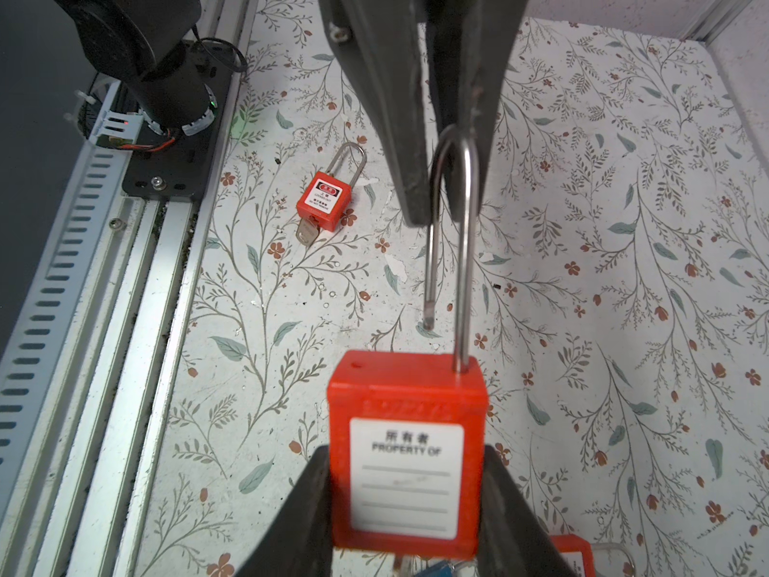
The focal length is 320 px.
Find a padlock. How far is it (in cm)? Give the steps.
Location: (323, 203)
Edge pixels: (311, 181), (347, 205)
Span in the image = sqrt((347 - 311)^2 + (205 - 181)^2) = 43 px
True span: about 4.4 cm
Depth = focal length * true span / span in the image = 320 * 4.4 / 43 = 32.7 cm
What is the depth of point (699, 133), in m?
0.460
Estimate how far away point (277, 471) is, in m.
0.256
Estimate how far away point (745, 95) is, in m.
0.517
